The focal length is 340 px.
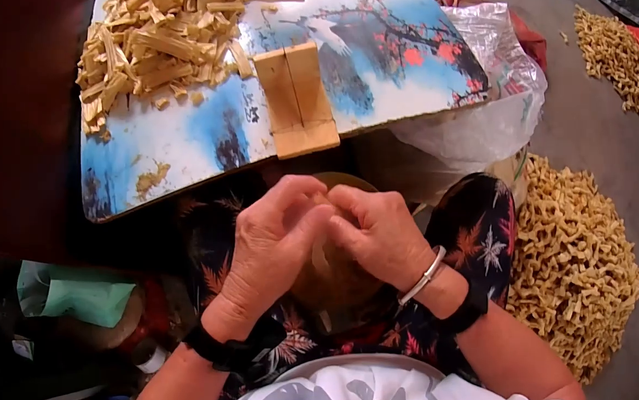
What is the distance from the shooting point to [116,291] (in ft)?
2.015

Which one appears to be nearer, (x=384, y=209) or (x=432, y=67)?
(x=384, y=209)

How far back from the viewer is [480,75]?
1.375 ft

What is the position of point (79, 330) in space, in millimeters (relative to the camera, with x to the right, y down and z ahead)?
(-625, 317, 665)

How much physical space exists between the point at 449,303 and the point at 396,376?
0.318ft

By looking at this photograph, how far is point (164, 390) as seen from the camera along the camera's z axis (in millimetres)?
248

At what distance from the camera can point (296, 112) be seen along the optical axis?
0.391m

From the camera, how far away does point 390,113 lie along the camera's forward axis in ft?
1.319

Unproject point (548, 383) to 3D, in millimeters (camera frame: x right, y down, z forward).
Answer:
(227, 164, 233)

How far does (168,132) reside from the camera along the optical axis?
0.411 m

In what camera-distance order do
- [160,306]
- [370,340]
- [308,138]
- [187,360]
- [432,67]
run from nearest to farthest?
[187,360]
[308,138]
[432,67]
[370,340]
[160,306]

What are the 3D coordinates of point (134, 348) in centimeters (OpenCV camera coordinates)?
(-45.7, 35.1, 67.9)

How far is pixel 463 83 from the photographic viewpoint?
1.360ft

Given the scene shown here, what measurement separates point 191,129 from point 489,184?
1.434 feet

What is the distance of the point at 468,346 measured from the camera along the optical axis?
0.902 feet

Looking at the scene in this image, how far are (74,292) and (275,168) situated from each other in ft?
1.739

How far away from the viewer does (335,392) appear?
249 millimetres

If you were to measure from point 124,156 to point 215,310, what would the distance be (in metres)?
0.271

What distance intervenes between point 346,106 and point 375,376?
0.309m

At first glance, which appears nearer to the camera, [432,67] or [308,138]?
[308,138]

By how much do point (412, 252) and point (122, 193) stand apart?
358mm

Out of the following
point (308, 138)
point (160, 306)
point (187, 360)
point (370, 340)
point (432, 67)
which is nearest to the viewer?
point (187, 360)

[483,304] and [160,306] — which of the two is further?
[160,306]
